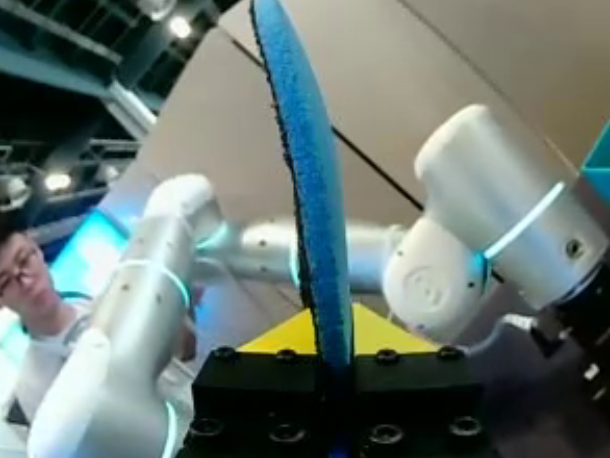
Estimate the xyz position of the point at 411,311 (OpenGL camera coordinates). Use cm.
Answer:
(9.8, -7.9, -40.0)

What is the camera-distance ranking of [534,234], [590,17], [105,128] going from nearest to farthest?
[534,234] < [590,17] < [105,128]

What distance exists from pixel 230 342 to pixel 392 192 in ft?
3.447

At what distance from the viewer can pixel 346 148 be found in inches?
63.41

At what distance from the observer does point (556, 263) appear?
32.1 centimetres

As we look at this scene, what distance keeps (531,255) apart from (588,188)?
682 mm

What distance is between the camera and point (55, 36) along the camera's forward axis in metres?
5.833

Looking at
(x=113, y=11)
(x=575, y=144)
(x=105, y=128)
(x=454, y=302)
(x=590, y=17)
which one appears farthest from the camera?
(x=105, y=128)

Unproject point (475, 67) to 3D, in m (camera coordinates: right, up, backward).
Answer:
(0.779, 0.717, -1.790)

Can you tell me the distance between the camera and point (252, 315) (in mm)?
2047

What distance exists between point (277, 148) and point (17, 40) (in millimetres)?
6446

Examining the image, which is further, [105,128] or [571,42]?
[105,128]

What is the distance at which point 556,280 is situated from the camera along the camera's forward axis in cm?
32.3

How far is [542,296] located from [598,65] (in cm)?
190.1

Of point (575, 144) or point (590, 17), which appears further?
point (575, 144)

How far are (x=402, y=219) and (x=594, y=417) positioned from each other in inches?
48.73

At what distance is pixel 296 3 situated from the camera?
1.601 m

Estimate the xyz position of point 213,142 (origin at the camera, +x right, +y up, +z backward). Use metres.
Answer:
(-0.383, 0.350, -1.772)

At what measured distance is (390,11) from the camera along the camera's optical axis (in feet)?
5.638

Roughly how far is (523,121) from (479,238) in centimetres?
177.9

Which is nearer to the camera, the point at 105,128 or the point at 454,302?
the point at 454,302

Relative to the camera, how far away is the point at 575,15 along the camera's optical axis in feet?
5.069

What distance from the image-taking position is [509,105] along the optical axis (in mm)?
1820
